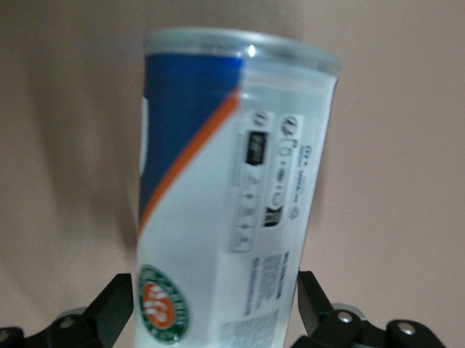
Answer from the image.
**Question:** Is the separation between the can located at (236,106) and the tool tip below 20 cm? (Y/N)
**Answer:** Y

